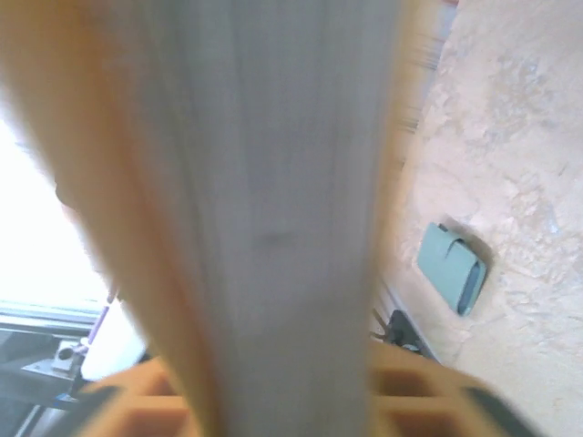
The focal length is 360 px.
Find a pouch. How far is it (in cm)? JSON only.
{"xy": [451, 269], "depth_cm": 42.6}
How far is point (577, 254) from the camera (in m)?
0.300
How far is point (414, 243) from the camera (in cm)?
55.9
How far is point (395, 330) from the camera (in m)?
0.553
